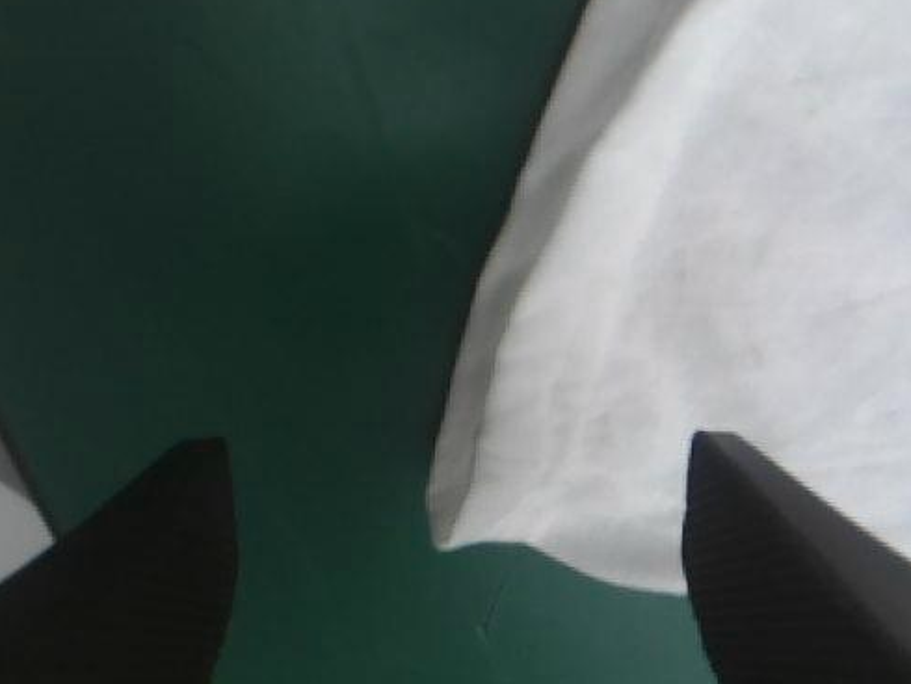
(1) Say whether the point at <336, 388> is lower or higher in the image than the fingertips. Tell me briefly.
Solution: In the image, the point at <336, 388> appears higher than the fingertips.
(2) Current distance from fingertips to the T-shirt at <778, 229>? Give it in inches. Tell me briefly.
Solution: The T-shirt at <778, 229> is 2.6 inches away.
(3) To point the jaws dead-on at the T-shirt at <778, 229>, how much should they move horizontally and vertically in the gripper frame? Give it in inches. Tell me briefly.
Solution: It's 2.0 inches right and 1.1 inches up.
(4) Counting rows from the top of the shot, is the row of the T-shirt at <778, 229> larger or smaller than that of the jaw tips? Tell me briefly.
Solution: The row number is smaller for the T-shirt at <778, 229>.
